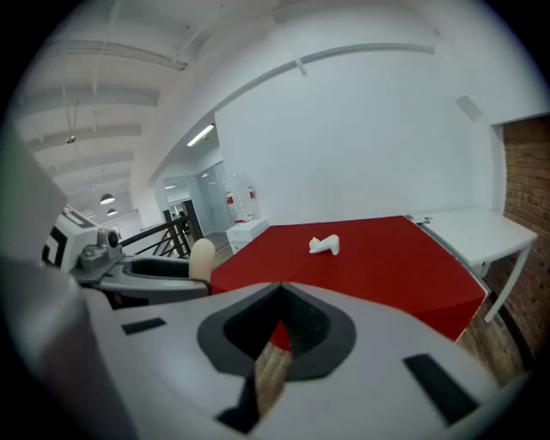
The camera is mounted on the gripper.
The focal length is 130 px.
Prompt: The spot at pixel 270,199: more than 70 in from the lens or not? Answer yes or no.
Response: No

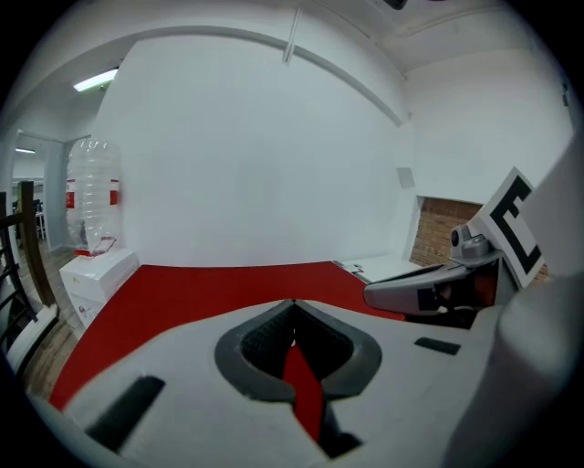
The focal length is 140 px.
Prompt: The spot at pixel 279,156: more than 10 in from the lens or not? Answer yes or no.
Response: Yes

